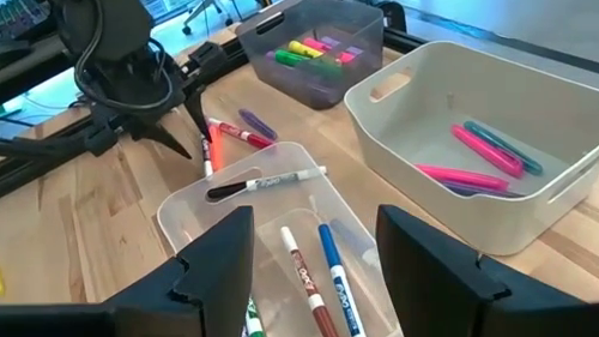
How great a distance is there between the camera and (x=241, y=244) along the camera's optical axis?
83mm

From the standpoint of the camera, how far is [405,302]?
0.290 ft

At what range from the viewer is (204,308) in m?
0.060

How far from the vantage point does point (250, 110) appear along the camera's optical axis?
1.806 feet

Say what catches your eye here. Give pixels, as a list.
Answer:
- clear bin (265, 197)

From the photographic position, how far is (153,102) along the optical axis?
0.357 m

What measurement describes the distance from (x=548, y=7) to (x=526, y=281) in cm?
260.7

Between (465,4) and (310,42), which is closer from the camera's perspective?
(310,42)

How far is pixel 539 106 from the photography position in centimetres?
34.9

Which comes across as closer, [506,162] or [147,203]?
[506,162]

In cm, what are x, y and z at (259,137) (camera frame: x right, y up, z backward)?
(-5.1, 4.0, -48.9)

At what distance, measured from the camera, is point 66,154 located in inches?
22.47

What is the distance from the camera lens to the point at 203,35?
117.23 inches

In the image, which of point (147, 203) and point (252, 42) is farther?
point (252, 42)

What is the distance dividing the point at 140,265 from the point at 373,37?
38.4 centimetres

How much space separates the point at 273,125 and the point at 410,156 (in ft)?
0.612

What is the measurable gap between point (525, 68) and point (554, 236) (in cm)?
14.5

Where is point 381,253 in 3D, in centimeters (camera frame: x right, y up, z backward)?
(2.1, -2.2, -10.1)
